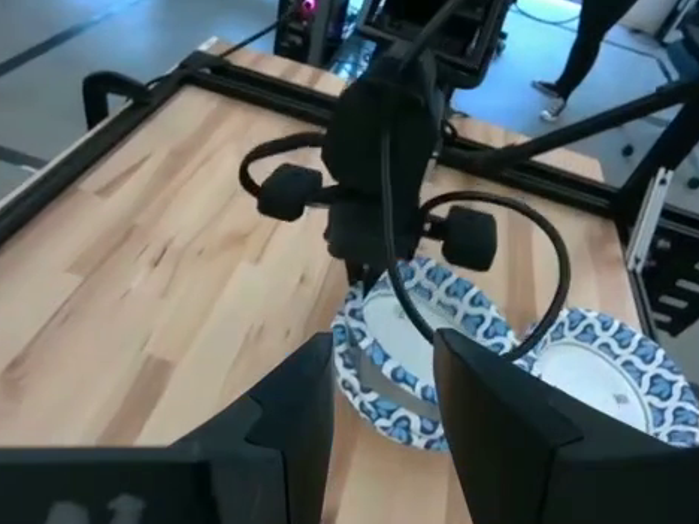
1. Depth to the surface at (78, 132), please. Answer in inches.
Roughly 77.3 in
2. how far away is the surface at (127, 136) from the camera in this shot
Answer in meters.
Roughly 0.654 m
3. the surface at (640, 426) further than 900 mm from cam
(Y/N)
N
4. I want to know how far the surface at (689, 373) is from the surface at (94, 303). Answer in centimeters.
Roughly 199.9 cm
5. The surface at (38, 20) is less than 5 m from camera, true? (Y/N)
Y
